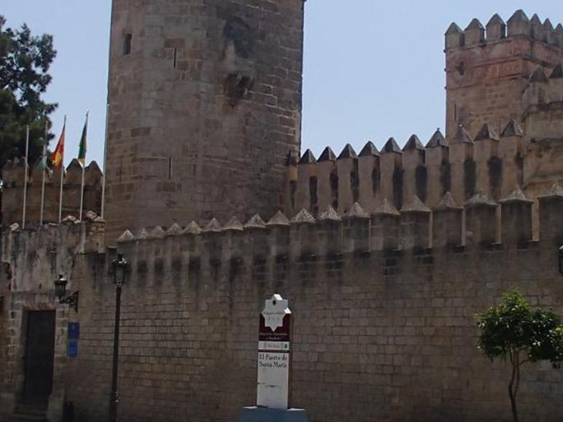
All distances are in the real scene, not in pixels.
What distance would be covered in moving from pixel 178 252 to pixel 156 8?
6714 millimetres

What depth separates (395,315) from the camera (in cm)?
1933

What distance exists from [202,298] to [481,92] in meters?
11.0

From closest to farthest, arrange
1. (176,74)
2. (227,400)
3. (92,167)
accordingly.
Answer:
(227,400) → (176,74) → (92,167)

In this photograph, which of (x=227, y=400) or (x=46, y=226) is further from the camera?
(x=46, y=226)

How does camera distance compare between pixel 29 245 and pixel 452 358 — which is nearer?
pixel 452 358

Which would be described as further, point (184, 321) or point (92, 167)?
point (92, 167)

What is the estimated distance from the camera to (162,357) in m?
24.1

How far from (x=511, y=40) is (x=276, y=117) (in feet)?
21.2

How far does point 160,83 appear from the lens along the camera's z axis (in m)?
27.5

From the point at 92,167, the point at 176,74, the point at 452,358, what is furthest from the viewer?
the point at 92,167

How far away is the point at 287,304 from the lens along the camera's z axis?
19.3 meters

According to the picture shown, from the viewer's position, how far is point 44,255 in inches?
1106

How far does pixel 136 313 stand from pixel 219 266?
9.47ft

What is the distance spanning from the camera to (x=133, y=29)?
2798cm

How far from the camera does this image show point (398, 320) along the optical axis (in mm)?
19271

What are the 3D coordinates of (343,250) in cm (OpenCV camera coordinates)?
(107, 68, 2048)

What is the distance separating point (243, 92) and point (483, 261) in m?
11.7

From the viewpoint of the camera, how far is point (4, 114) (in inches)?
1732

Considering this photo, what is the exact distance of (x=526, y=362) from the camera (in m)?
16.9

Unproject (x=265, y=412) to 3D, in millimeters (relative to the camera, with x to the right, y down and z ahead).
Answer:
(-204, 2693, 16002)

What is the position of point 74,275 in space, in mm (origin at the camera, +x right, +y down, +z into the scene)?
(-4627, 1450, 26928)

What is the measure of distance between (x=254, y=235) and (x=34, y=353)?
27.9ft
